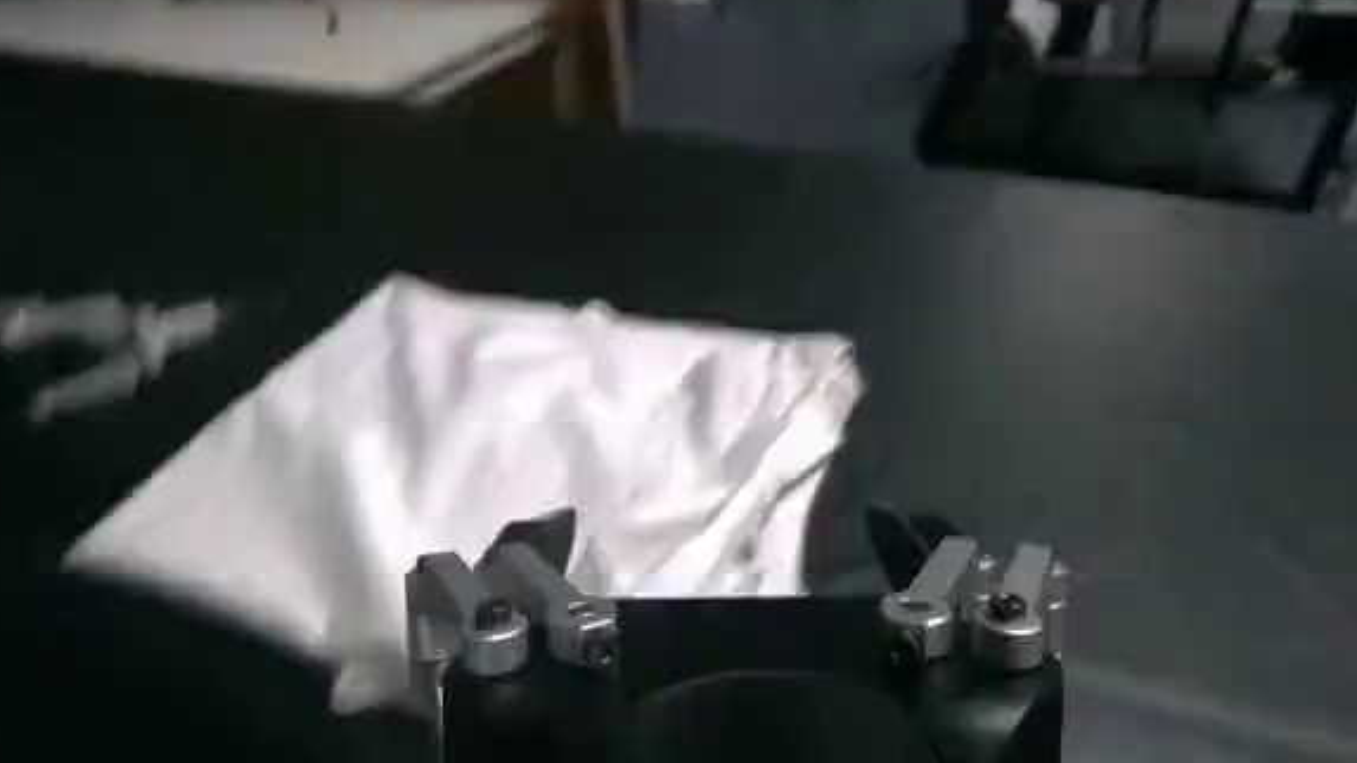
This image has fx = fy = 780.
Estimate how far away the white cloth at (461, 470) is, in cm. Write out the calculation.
Actual span ≈ 39.0 cm
Edge pixels: (81, 570), (853, 368)
Apparent span = √((853 - 81)² + (570 - 368)²) = 798 px
Distance = focal length · actual span / apparent span = 780 · 39.0 / 798 = 38.1 cm
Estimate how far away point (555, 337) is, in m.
0.453
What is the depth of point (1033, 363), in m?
0.448
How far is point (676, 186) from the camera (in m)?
0.656
